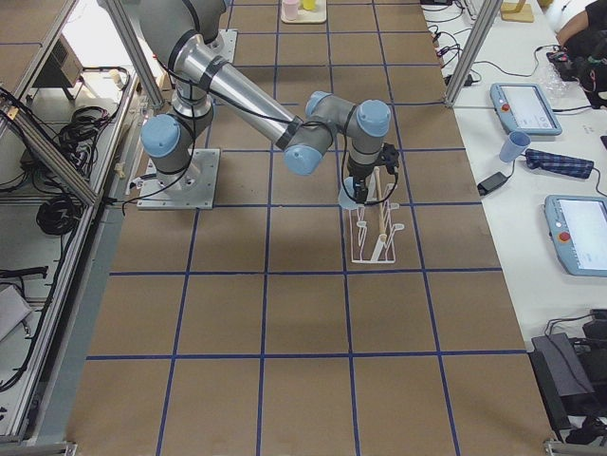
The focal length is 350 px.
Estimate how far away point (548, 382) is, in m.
0.902
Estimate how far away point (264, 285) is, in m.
1.044
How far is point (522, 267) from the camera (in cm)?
115.0
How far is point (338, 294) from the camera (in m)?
1.031
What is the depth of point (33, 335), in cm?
162.4
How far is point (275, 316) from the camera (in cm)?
99.9
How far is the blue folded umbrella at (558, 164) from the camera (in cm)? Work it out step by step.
True size ≈ 24.4 cm
Edge pixels: (524, 157), (591, 170)
Size in pixels = √((591 - 524)² + (170 - 157)²) = 68 px
Depth = focal length · true size / size in pixels = 350 · 24.4 / 68 = 125.6 cm
